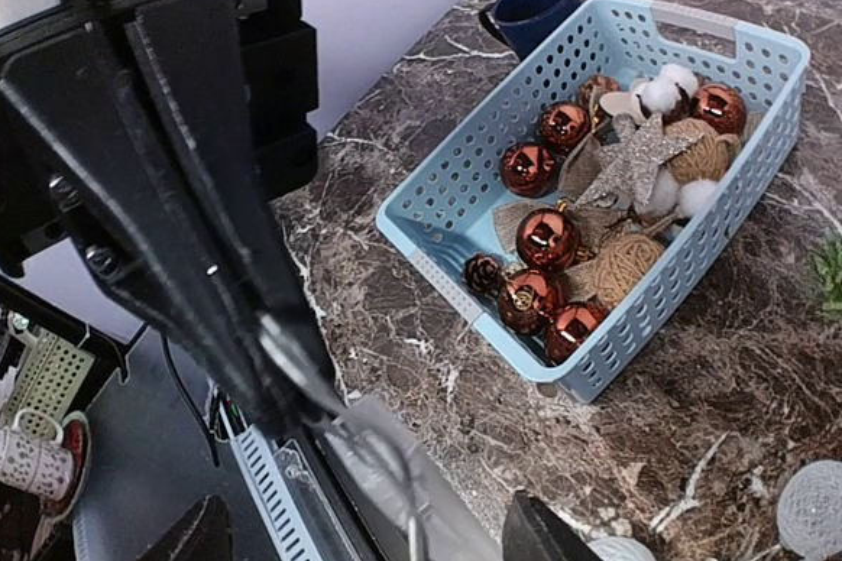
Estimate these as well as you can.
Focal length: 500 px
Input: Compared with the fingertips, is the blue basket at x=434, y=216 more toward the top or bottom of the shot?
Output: top
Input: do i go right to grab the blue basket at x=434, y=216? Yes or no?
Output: yes
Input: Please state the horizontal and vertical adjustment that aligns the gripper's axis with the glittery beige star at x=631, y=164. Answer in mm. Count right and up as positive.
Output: (171, 29)
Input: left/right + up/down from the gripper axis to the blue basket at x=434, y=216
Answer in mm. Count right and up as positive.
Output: (55, -45)
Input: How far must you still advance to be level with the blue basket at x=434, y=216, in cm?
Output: 32.6
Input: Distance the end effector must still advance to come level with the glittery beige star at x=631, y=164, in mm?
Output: 227
